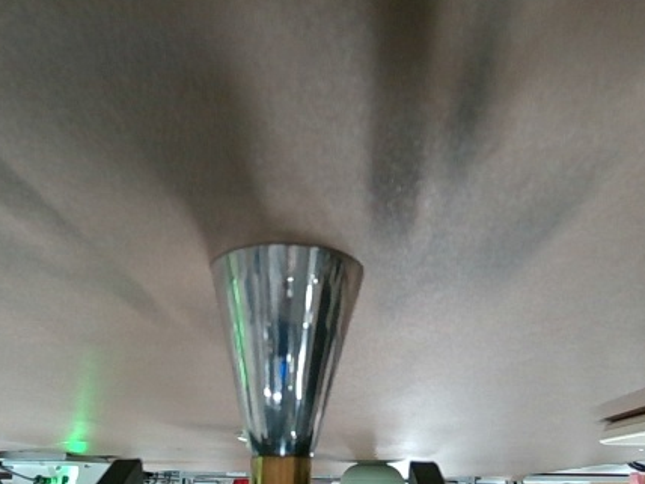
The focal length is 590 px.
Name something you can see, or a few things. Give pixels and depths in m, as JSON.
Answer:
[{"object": "shiny metal cone-shaped cup", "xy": [284, 341], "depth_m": 0.137}]

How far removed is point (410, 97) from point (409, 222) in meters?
0.043

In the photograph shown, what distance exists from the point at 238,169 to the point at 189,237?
0.035m

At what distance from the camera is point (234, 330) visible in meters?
0.144

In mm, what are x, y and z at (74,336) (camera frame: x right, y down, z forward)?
(-98, 37, 225)

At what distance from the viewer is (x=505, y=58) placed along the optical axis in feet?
0.270

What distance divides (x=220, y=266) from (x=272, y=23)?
0.266 feet

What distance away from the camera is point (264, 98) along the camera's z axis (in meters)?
0.091

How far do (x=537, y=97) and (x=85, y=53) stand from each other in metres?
0.066

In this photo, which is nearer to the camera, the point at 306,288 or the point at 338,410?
the point at 306,288

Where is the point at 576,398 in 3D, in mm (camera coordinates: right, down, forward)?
(150, 93, 340)

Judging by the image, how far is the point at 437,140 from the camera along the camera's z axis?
0.101 metres

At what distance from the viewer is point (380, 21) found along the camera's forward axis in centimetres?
7.7

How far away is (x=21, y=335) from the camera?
0.223 m

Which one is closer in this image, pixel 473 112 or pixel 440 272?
pixel 473 112

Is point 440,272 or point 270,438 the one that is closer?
point 270,438

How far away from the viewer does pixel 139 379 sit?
1.005 ft

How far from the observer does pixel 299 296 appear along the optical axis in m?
0.139
